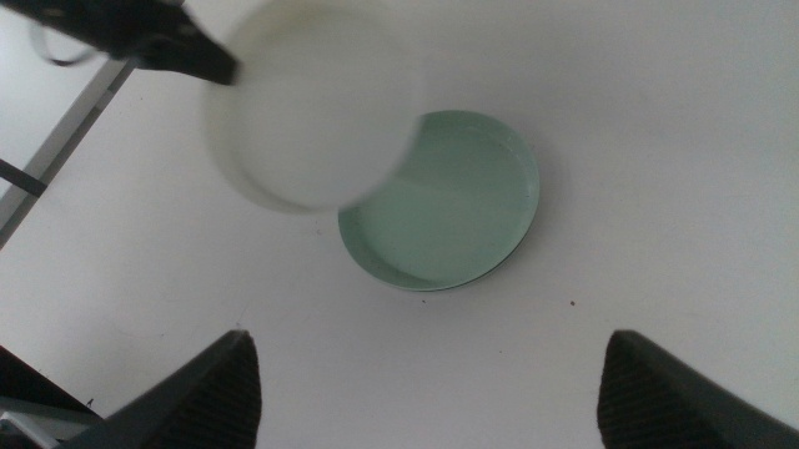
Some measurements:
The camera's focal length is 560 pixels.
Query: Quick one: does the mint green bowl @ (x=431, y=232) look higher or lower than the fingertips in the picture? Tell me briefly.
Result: The mint green bowl @ (x=431, y=232) is higher in the picture.
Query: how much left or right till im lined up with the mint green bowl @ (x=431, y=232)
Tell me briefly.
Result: Estimate: 2.0 cm right.
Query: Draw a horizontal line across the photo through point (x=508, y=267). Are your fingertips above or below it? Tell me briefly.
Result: The fingertips appear below point (x=508, y=267) in the photo.
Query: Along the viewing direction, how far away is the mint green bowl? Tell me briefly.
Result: Maybe 51.1 cm.
